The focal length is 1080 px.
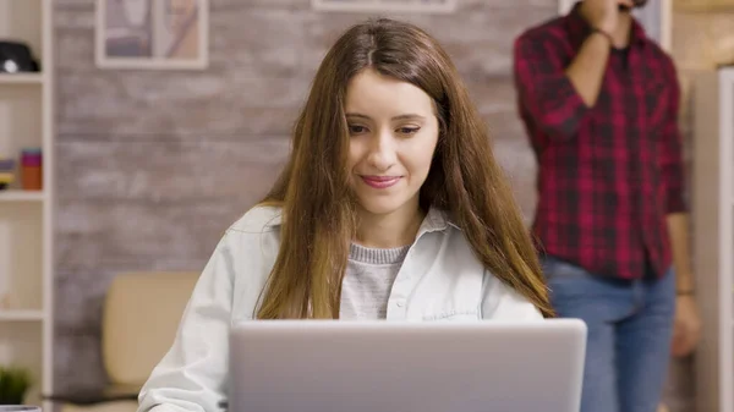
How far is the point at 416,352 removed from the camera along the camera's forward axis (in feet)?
3.97

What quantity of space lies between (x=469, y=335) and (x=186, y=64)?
310 cm

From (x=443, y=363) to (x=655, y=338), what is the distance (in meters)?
2.92

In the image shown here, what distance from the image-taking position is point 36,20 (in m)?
4.16

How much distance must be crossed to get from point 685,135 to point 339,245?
9.36 feet

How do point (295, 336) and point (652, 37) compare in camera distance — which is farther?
point (652, 37)

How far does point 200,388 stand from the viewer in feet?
5.24

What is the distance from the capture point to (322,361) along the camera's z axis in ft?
3.94

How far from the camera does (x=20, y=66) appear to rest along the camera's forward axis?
3967mm

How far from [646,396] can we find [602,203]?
72cm

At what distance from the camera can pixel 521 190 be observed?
13.8ft

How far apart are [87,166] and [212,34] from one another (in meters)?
0.69

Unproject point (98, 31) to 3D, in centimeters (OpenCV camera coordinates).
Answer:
(-101, -66, 408)

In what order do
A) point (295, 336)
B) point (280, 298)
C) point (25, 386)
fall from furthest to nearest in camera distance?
point (25, 386) → point (280, 298) → point (295, 336)

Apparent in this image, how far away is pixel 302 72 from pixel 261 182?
45 cm

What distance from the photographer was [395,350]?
47.5 inches

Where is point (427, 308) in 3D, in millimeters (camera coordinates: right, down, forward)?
(98, 166, 1748)

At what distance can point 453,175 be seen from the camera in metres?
1.80

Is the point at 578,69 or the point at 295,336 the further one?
the point at 578,69

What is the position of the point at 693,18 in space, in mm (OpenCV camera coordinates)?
(1296, -744, 4309)

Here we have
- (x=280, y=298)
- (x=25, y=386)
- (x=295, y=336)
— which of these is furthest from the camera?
(x=25, y=386)

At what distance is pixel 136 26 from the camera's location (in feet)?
13.4

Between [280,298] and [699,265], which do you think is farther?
[699,265]
